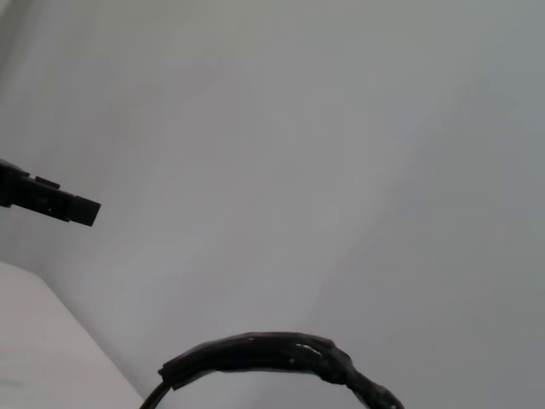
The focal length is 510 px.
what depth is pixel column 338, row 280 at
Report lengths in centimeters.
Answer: 44.5
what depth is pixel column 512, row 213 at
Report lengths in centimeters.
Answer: 38.7
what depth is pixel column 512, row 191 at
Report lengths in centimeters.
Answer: 39.1
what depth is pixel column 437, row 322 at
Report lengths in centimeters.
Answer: 39.4
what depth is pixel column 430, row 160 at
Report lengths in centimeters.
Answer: 42.9
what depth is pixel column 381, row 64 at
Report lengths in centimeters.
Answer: 47.6
